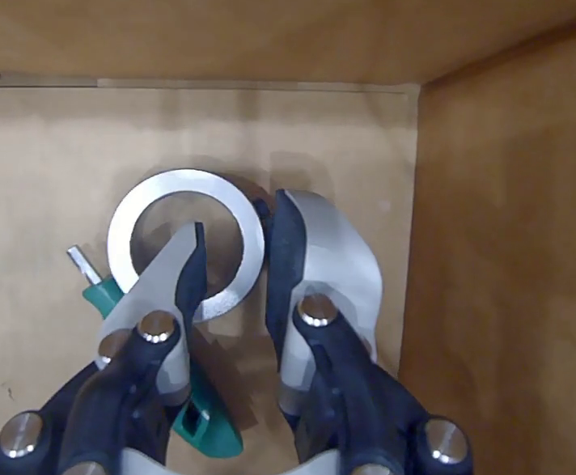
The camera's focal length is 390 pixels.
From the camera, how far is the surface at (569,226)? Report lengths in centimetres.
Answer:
The depth is 8.9 cm.
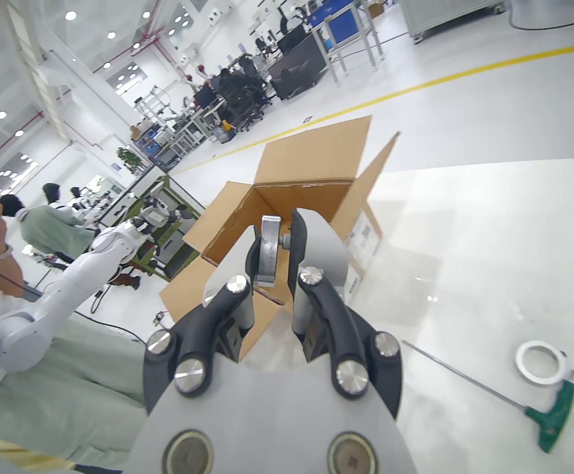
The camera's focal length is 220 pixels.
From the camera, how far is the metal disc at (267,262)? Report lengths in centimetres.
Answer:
The depth is 12.1 cm.
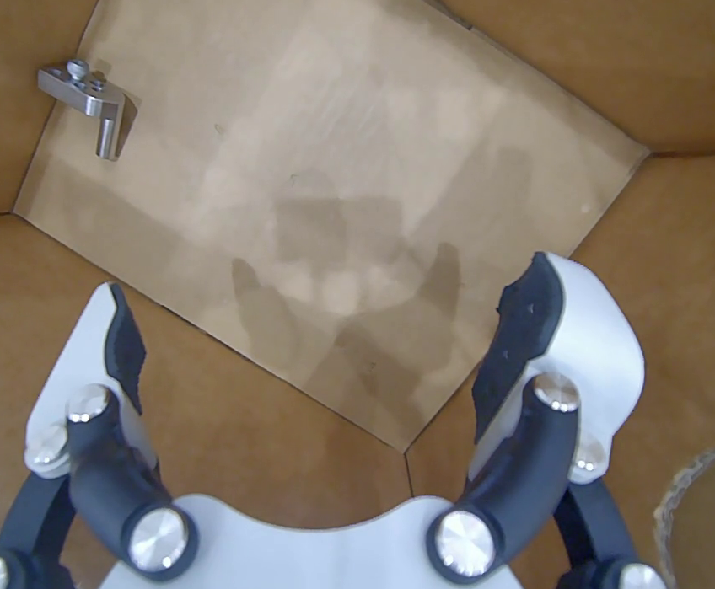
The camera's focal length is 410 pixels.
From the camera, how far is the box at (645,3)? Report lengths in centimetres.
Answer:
The depth is 11.8 cm.
